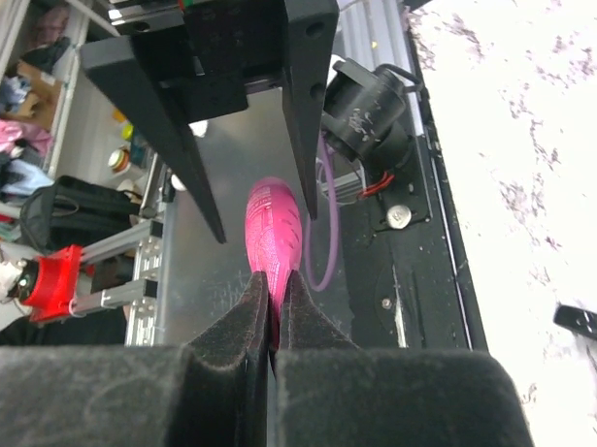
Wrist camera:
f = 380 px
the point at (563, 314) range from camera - 26.8cm
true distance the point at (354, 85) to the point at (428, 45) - 20.9cm
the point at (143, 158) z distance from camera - 208.9cm
